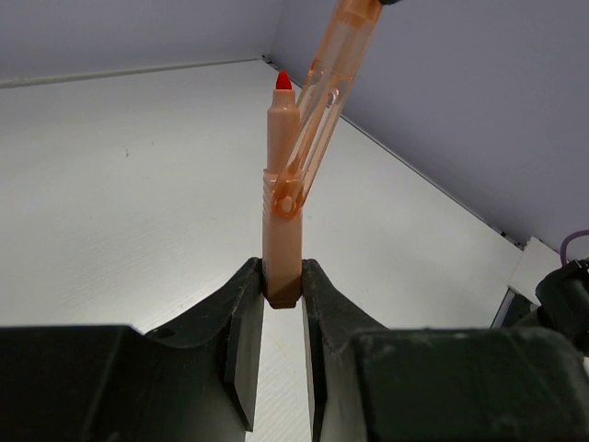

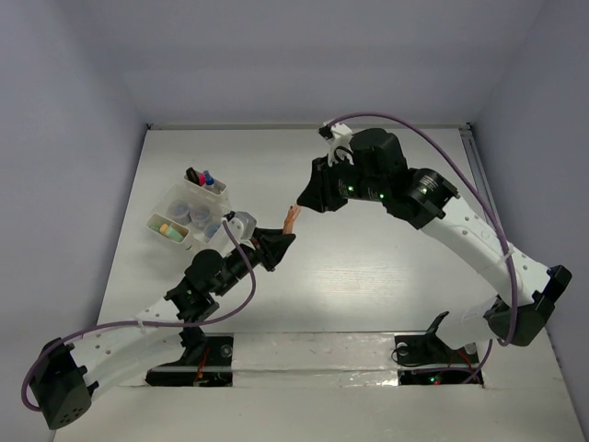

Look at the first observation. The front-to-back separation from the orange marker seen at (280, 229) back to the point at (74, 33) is 424 millimeters.
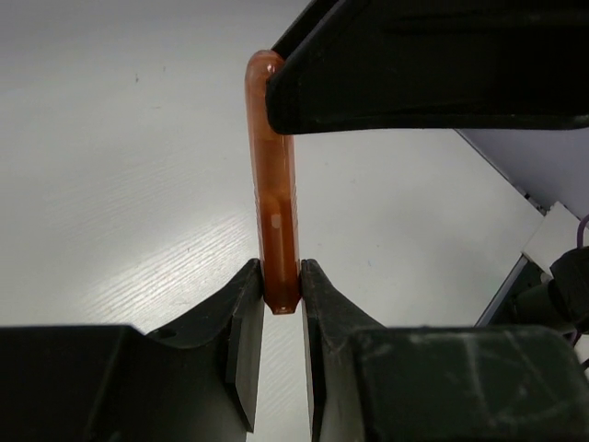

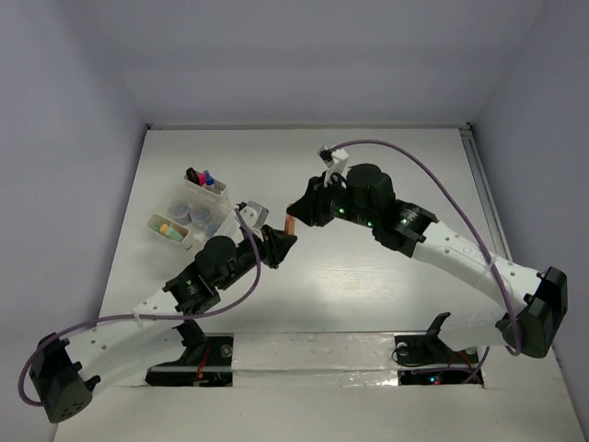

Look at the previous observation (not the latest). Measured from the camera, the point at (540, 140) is 619 millimeters away.
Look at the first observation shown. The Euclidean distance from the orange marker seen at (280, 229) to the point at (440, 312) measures 423 millimeters.
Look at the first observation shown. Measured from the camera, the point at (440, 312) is 476 millimeters away.
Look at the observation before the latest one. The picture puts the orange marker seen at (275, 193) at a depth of 112 millimeters.
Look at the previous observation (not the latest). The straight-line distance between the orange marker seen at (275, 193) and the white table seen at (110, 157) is 336 millimeters.
